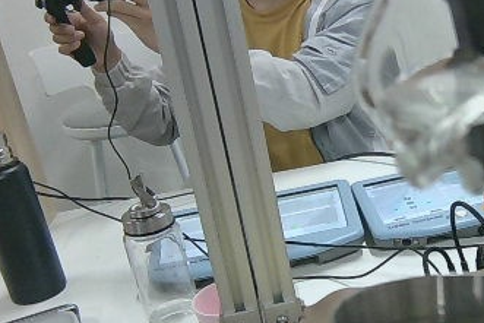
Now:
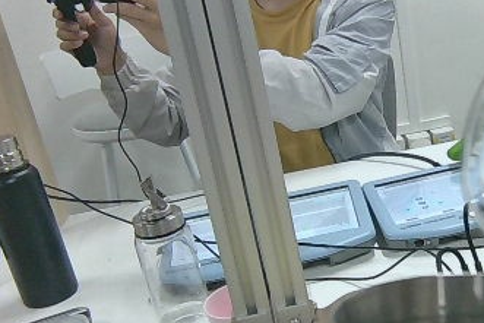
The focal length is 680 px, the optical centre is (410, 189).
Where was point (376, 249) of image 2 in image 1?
[364, 248]
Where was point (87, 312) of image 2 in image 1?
[75, 308]
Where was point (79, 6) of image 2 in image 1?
[69, 7]
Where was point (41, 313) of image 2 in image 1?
[29, 310]
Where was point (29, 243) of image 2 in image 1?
[18, 240]
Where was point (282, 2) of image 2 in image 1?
[273, 2]
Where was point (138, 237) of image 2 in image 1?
[127, 234]
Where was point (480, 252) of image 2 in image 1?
[466, 251]
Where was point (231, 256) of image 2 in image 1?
[220, 253]
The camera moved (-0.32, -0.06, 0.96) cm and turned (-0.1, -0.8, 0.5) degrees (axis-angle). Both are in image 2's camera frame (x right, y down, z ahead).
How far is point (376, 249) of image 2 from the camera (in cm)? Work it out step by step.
Same point in image 1: (364, 248)
Lens distortion: small
Without the rotation = (364, 248) rotated by (0.1, 0.8, -0.5) degrees = (374, 247)
Parallax in x = 374 − 376 = -2 px, too small to triangulate
Depth ≈ 92.6 cm
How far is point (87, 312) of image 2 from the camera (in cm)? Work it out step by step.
Same point in image 1: (75, 308)
Lens distortion: small
Without the rotation = (75, 308) rotated by (0.1, 0.8, -0.5) degrees = (88, 309)
Parallax in y = 309 − 312 = -3 px, too small to triangulate
Depth ≈ 83.0 cm
